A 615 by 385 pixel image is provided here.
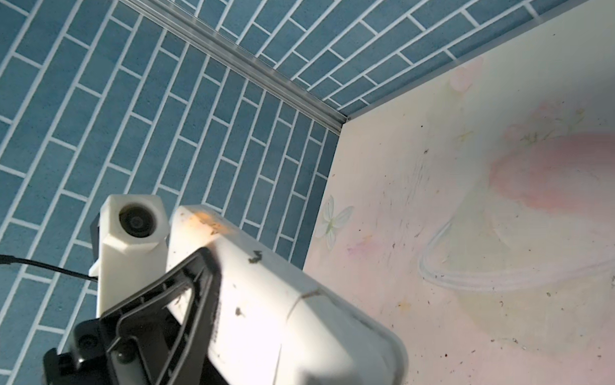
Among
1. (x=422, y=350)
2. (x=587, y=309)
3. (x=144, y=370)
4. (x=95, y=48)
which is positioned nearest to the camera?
(x=144, y=370)

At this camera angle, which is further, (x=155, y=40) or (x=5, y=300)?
(x=155, y=40)

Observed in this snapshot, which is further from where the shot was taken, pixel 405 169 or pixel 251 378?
pixel 405 169

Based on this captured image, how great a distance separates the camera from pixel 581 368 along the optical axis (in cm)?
23.9

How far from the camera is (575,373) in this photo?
9.48 inches

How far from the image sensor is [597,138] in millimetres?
296

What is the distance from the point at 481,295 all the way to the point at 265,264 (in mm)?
292

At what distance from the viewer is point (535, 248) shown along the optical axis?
0.995 ft

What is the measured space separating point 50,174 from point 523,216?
0.65 metres

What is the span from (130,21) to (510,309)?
2.335 ft

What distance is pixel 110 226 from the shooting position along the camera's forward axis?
0.21 m

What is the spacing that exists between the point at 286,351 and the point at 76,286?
0.58 metres

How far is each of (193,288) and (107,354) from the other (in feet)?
0.21

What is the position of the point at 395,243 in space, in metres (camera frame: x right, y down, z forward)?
(0.125, 0.069, 0.470)

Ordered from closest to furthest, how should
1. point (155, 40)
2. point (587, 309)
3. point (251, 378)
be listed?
1. point (251, 378)
2. point (587, 309)
3. point (155, 40)

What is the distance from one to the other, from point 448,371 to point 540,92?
0.30 metres

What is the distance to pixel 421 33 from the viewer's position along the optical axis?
52.2 cm

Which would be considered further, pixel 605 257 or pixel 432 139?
pixel 432 139

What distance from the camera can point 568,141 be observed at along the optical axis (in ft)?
1.04

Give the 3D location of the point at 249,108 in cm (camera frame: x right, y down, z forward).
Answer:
(-11.6, -15.8, 72.8)

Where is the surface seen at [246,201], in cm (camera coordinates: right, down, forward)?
(-12.1, 2.0, 70.1)

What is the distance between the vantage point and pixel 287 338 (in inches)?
4.17

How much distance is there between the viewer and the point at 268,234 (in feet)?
2.35
